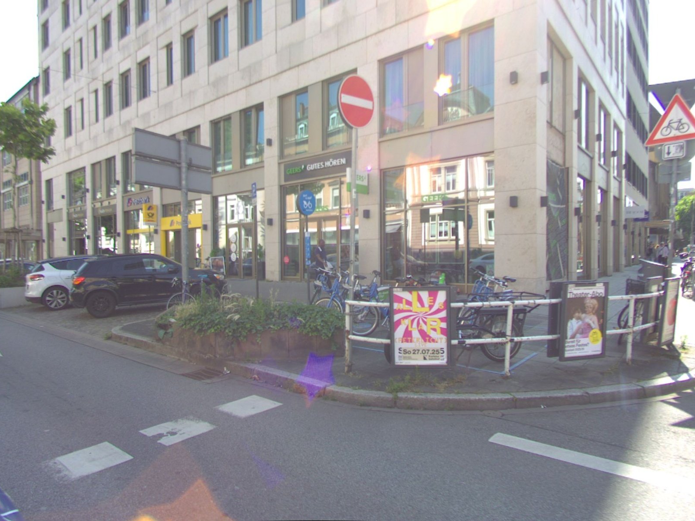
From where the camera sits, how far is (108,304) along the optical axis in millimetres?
11131

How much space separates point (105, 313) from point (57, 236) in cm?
2936

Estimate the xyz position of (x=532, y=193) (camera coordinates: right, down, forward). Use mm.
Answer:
(4914, -1732, 11953)

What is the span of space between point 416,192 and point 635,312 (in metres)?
35.9

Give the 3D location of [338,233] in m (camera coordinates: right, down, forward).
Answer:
(-0.36, -0.99, 16.27)

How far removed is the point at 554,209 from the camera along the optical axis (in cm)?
1407

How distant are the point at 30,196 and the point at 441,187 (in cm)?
3704

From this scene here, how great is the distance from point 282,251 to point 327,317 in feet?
40.0

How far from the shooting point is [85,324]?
1019 cm

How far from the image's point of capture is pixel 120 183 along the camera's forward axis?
27036mm

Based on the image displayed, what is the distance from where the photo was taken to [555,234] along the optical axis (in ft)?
47.7

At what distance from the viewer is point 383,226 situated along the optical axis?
15095mm

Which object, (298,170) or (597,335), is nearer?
(597,335)

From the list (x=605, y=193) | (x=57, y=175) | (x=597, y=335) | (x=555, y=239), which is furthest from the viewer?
(x=57, y=175)

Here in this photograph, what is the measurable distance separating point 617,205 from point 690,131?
67.5 ft

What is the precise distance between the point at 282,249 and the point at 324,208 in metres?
30.3

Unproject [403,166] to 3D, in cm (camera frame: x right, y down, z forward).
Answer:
(182, -305, 1455)

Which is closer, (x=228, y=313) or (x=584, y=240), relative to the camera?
(x=228, y=313)

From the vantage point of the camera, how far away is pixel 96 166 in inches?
1176

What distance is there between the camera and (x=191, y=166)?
393 inches

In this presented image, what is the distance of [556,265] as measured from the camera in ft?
48.0

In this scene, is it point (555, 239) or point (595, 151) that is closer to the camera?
point (555, 239)

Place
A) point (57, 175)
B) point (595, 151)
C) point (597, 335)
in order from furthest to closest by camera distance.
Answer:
point (57, 175)
point (595, 151)
point (597, 335)
